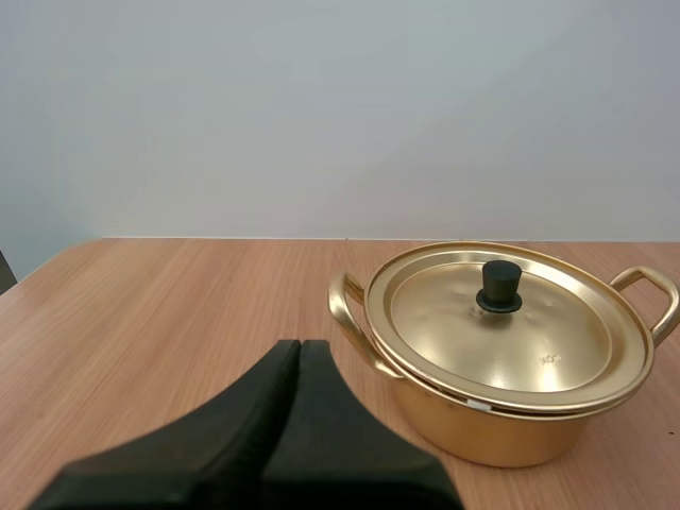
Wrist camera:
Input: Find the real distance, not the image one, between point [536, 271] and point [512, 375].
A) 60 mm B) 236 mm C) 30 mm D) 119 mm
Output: D
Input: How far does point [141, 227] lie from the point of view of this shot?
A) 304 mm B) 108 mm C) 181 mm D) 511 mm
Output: D
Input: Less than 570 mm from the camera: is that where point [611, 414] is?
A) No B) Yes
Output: B
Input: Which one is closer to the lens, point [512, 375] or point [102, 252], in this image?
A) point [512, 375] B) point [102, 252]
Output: A
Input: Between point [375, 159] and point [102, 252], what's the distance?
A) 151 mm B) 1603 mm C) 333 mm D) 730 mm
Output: C
